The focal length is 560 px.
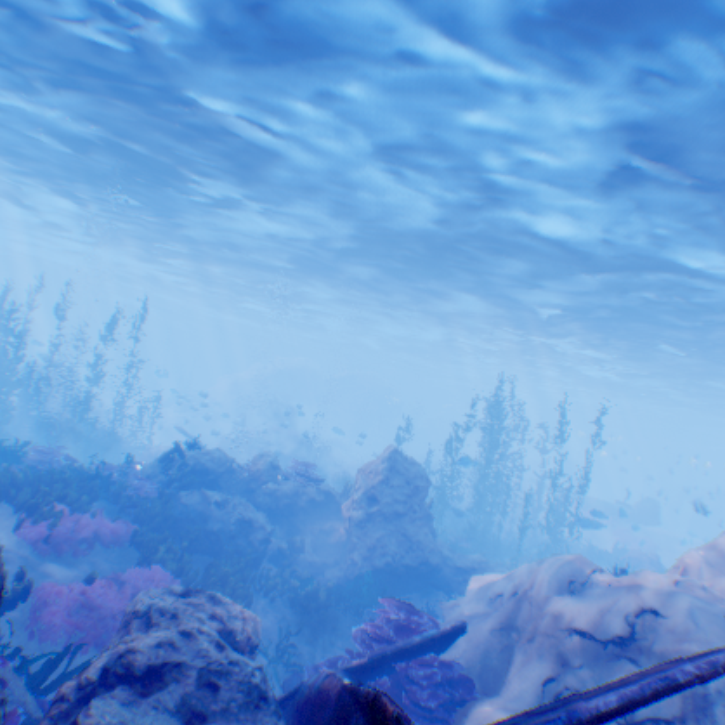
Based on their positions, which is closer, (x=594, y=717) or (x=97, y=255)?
(x=594, y=717)

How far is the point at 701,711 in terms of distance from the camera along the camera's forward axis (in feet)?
20.6

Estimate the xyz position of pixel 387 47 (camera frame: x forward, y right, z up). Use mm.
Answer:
(11542, 514, 6267)

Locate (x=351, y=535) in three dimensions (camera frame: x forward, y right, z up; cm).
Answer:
(1520, -31, -485)

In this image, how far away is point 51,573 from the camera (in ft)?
34.3

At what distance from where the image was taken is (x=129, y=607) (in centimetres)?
736

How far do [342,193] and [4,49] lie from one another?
10092mm

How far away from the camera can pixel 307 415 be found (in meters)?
69.3

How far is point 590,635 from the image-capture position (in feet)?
26.0

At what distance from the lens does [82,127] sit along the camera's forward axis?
63.6ft

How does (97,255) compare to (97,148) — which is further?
(97,255)

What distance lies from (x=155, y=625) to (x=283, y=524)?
1092 cm

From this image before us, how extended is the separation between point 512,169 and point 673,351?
20931 millimetres

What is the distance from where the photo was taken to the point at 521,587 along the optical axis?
10505 millimetres

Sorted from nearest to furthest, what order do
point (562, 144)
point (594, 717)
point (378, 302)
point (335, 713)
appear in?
point (594, 717) < point (335, 713) < point (562, 144) < point (378, 302)

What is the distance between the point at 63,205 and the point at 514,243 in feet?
79.7

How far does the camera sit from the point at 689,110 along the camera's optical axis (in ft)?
36.7

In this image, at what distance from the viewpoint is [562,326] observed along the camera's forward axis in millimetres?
31177

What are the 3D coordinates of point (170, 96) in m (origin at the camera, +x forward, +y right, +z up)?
(15.71, -5.23, 7.22)

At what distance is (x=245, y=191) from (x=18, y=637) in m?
17.0

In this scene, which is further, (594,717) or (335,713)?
(335,713)

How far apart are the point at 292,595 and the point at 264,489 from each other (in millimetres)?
4172

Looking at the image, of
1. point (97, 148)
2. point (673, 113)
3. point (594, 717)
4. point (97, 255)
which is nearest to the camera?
point (594, 717)
